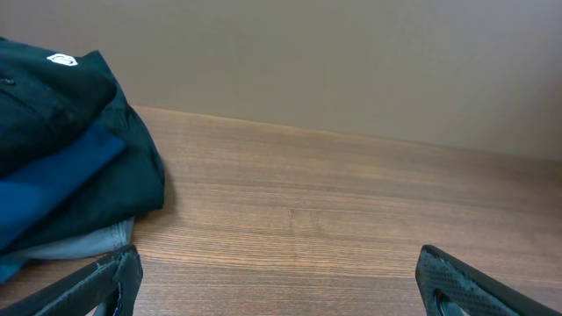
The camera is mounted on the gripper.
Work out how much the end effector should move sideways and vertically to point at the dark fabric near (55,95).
left: 194 millimetres / up: 15 millimetres
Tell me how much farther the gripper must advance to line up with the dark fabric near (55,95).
around 171 millimetres
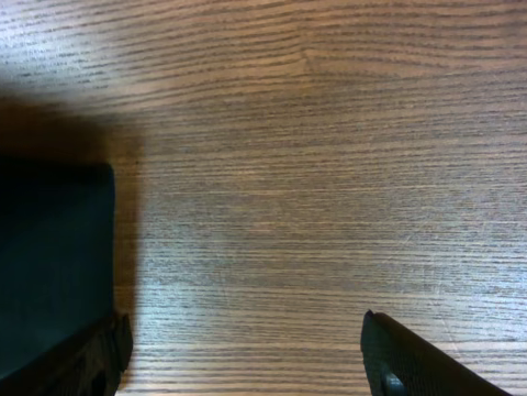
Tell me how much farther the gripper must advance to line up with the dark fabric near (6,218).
around 64 millimetres
